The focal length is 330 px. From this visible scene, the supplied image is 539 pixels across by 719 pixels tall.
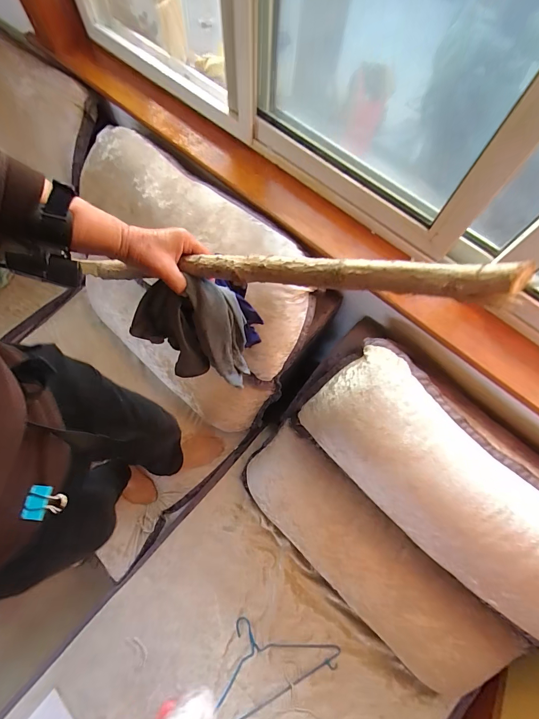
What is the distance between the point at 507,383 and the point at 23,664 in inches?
71.05

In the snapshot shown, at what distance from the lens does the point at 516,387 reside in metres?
0.658

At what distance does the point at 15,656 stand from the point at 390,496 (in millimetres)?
1520

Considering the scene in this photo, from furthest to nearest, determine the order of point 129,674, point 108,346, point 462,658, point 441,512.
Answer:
1. point 108,346
2. point 129,674
3. point 462,658
4. point 441,512

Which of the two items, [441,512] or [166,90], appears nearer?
[441,512]

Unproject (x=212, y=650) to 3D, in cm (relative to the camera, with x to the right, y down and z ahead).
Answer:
(-15.7, 79.8, 89.3)

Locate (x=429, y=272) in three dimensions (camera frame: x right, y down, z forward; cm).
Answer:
(12.9, -7.0, 26.2)

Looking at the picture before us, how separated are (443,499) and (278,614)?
0.619 metres

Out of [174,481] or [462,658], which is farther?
[174,481]

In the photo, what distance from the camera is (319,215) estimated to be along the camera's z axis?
30.91 inches

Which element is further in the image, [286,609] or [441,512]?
[286,609]

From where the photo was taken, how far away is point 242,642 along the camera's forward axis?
900 mm

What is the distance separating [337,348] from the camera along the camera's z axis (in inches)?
32.06

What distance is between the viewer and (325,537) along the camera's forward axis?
2.812 feet

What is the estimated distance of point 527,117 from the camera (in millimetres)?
464

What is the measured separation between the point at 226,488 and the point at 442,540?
2.038ft

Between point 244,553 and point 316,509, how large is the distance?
300 mm

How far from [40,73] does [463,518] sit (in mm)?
1562

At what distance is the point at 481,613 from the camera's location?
76.8 centimetres

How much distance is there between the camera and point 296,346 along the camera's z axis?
0.773 meters

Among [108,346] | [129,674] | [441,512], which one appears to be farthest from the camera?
[108,346]

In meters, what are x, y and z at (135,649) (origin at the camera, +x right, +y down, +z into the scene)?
(-0.368, 0.792, 0.889)

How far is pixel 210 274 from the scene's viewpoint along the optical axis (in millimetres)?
395
